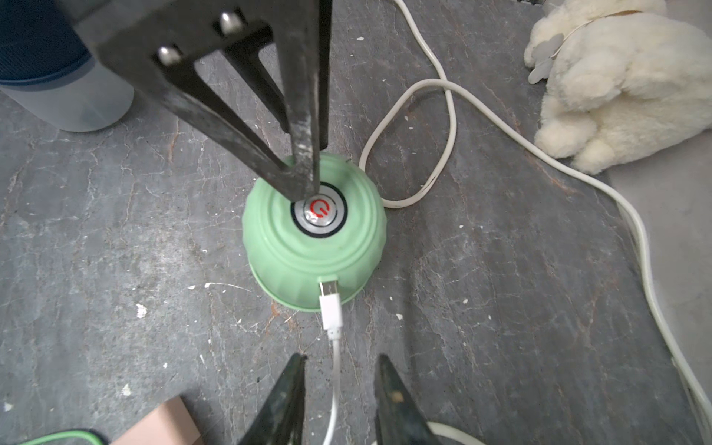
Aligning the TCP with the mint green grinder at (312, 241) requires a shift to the left.
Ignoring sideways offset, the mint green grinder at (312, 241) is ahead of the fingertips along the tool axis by 44 mm.
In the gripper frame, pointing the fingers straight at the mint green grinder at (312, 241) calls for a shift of 16 mm to the left and 25 mm up.
